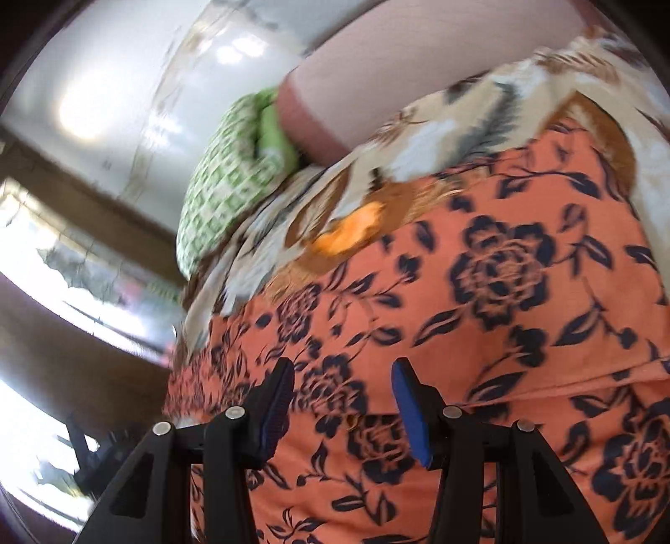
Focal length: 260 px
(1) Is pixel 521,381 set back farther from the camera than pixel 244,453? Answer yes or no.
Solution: Yes
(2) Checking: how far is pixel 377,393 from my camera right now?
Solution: Close to 15.5 cm.
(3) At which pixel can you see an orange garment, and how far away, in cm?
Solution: 481,334, 12.4 cm
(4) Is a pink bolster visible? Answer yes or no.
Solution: Yes
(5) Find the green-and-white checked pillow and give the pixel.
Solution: 218,188
